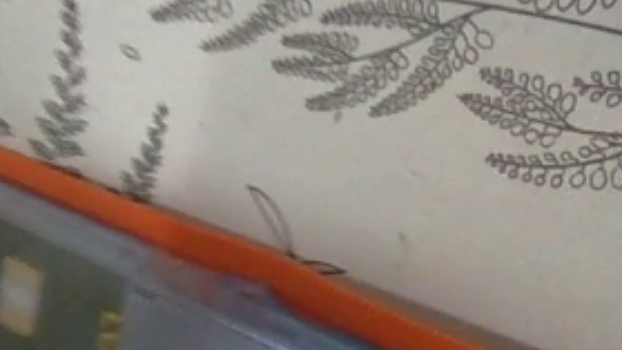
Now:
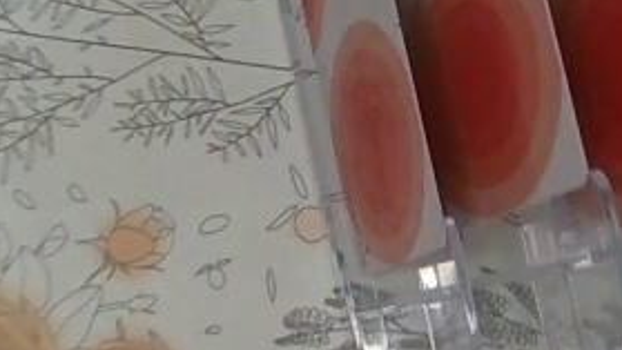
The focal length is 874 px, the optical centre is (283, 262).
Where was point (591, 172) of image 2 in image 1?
out of view
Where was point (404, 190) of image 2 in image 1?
out of view
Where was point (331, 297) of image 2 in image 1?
out of view
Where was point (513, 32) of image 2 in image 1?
out of view
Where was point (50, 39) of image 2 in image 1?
out of view
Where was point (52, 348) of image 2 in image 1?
out of view
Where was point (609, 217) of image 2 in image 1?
out of view
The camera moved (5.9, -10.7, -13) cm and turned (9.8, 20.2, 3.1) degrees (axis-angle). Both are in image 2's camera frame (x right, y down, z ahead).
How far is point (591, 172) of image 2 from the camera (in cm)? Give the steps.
Same point in image 1: out of view, so can't triangulate
Depth by eye ≈ 15.0 cm
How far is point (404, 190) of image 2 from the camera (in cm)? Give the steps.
Same point in image 1: out of view, so can't triangulate
Depth by eye ≈ 18.3 cm
